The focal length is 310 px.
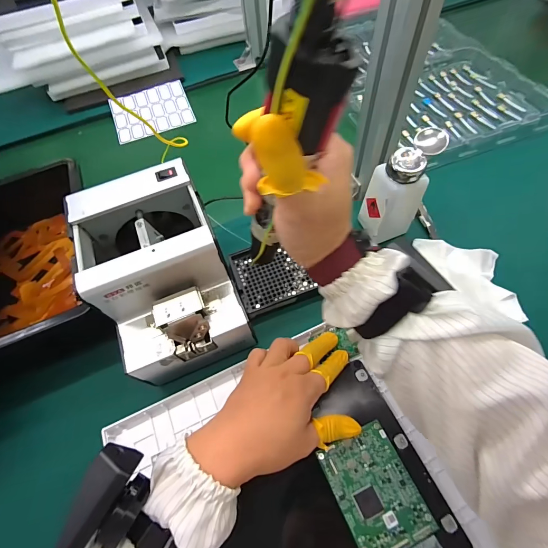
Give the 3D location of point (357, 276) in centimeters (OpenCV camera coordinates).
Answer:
(6.1, 0.2, 22.7)

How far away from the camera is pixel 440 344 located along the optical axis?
0.22 metres

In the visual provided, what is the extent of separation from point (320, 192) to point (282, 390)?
0.576 feet

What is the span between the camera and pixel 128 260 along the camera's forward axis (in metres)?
0.28

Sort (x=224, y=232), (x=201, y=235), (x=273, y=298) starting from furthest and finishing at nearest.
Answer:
(x=224, y=232), (x=273, y=298), (x=201, y=235)

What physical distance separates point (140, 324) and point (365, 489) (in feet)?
0.87

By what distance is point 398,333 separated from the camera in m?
0.23

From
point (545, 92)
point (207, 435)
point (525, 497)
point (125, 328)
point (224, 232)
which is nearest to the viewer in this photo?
point (525, 497)

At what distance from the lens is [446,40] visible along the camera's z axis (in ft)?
2.30

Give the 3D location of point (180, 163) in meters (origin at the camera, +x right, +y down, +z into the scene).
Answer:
(-0.098, -0.115, 0.327)

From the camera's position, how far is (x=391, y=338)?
23.2 centimetres

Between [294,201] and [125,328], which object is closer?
[294,201]

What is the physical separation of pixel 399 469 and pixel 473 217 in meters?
0.68

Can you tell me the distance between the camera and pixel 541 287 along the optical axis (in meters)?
0.69

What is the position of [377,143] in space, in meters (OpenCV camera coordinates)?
(0.128, -0.161, 0.388)

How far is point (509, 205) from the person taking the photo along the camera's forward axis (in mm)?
709

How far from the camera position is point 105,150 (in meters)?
0.69

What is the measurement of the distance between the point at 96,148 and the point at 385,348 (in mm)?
723

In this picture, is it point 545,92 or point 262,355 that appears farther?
point 545,92

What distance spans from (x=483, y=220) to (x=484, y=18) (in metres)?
0.70

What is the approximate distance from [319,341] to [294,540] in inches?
17.62

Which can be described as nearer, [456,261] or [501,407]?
[501,407]

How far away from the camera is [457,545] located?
0.27 meters
